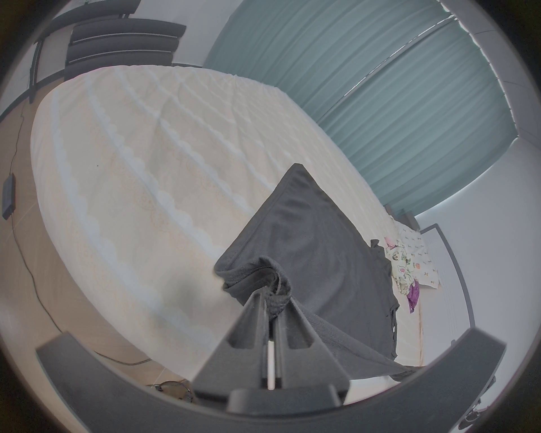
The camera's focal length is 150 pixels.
> What's the distance to point 345,152 from the camera position?
~55.2 in
> How far off is point 345,152 from point 385,151?
~17.2 in
> So how much further back is point 262,87 than point 337,277, then?
~16.3 in
> how far is point 359,122 from point 339,265 in real life
~61.2 in
> dist point 262,87 to point 186,196?
~34.3 in
> How far does the camera sit from point 385,151?
~47.2 in
